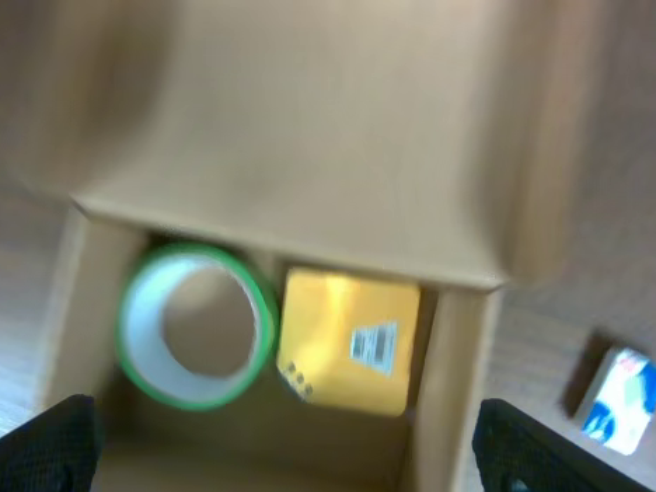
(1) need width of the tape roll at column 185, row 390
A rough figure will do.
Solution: 89 millimetres
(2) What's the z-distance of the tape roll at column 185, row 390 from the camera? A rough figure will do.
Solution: 261 millimetres
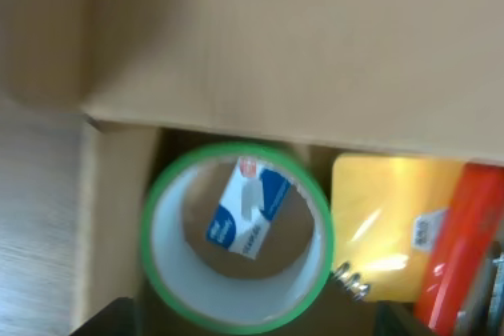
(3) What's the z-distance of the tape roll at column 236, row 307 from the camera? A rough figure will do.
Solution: 212 millimetres
